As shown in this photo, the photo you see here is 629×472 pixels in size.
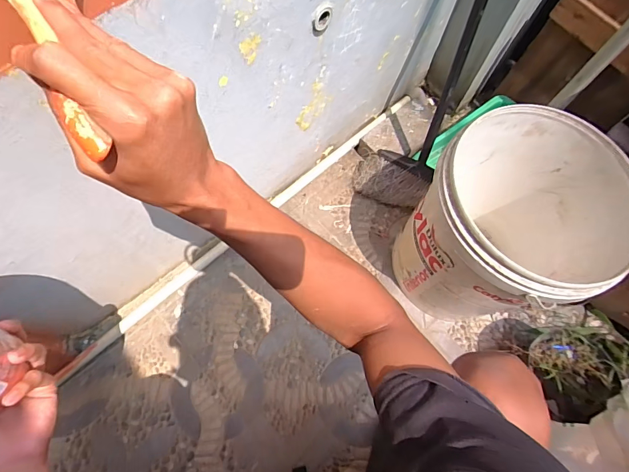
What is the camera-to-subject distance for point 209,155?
283 millimetres

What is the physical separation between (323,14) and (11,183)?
43.0 centimetres

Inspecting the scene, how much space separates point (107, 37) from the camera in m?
0.239

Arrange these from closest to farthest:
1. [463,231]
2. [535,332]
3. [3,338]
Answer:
1. [3,338]
2. [463,231]
3. [535,332]

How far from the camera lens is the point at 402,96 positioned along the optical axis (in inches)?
39.71

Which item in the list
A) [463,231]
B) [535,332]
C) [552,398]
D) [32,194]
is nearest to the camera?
[32,194]

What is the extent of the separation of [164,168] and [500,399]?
0.371m

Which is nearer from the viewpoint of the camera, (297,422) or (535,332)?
(297,422)

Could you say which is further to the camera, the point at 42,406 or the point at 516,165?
the point at 516,165

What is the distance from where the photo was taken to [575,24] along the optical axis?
81.1 cm

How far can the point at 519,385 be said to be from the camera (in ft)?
1.216

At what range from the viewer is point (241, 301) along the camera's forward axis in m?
0.806

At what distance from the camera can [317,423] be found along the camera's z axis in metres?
0.733

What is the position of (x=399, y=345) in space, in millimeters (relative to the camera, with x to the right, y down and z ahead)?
(79, 102, 354)

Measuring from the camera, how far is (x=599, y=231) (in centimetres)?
61.4

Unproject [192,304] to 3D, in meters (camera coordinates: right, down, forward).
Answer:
(-0.254, 0.143, 0.794)

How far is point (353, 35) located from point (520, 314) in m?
0.687

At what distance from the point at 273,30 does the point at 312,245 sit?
1.037 ft

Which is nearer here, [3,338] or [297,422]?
[3,338]

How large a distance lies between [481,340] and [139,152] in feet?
2.641

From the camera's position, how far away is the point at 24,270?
1.626 ft

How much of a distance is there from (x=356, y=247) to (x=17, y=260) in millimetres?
616

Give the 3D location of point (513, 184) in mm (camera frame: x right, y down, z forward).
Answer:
(406, -106, 774)
